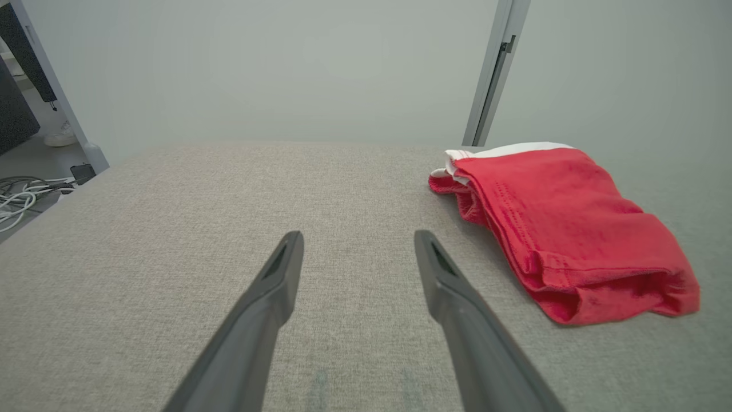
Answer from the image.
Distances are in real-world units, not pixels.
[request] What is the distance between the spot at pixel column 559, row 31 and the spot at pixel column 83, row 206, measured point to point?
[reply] 0.874 m
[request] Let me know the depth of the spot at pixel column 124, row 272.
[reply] Looks like 0.206 m.
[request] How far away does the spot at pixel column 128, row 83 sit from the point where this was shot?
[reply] About 0.621 m from the camera.
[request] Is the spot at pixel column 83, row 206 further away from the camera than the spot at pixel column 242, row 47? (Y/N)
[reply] N.
